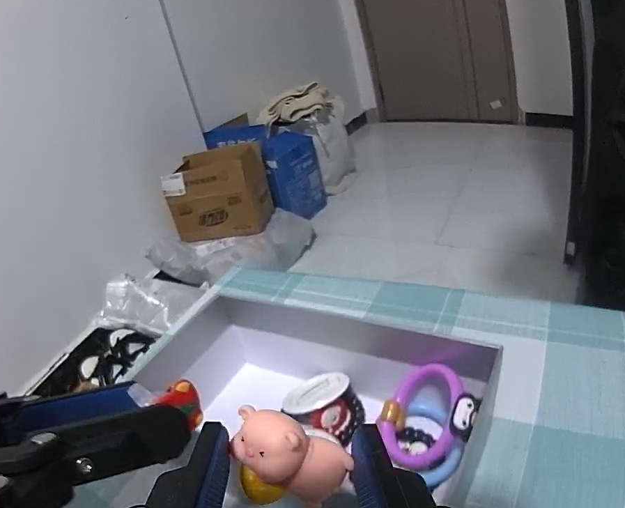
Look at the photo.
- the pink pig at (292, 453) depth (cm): 10.3
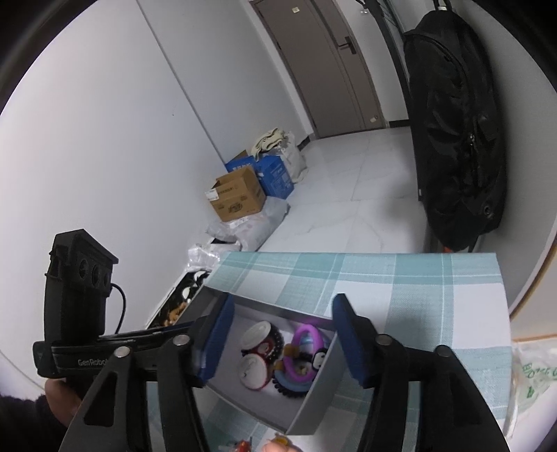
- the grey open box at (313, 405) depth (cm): 12.0
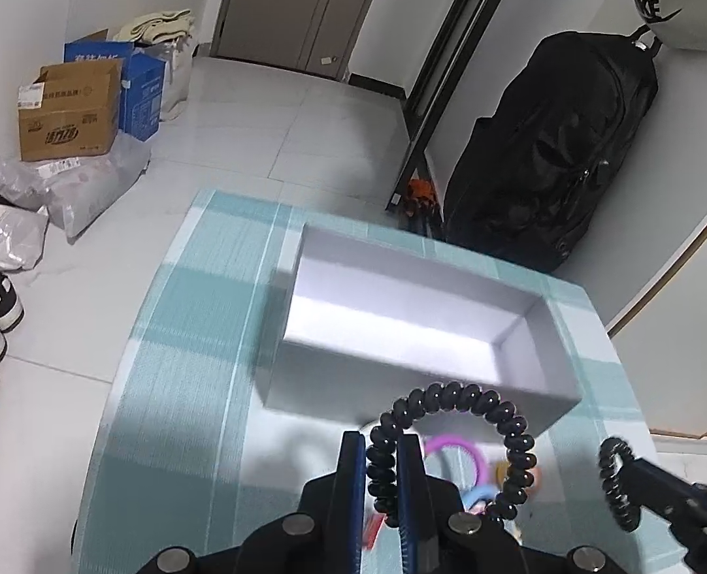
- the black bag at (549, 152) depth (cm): 47.9
